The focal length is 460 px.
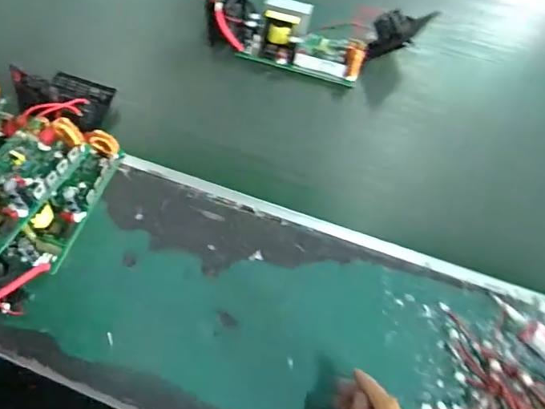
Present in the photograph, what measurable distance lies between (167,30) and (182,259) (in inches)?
48.84

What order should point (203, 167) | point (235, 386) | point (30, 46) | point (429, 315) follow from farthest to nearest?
point (30, 46) > point (203, 167) > point (429, 315) > point (235, 386)

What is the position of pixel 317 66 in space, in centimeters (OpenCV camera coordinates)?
(6.5, -21.1, 72.2)

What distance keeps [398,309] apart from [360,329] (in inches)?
2.06

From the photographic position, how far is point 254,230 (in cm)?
56.5

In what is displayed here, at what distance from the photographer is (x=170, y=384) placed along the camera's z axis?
18.47 inches

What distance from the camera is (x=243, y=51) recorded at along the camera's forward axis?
738mm

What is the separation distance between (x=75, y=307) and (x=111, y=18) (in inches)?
51.61

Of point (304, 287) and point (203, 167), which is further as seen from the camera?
point (203, 167)

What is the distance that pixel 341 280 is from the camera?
1.829 ft

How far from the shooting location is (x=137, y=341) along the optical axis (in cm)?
48.4

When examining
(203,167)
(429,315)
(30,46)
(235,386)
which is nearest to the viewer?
(235,386)

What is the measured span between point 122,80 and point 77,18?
247 millimetres

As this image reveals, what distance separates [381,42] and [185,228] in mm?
447

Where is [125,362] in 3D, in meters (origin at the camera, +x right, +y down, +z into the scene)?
(-0.160, 0.171, 0.475)

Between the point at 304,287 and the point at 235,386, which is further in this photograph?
the point at 304,287

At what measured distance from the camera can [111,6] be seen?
4.879ft

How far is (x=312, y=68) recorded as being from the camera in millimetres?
723

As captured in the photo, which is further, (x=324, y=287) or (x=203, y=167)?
(x=203, y=167)

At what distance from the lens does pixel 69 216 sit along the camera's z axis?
0.54 metres

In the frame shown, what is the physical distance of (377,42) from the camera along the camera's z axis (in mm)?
767

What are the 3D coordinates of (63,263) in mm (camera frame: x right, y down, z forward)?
(-247, 70, 510)

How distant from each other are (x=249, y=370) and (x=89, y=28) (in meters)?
1.41
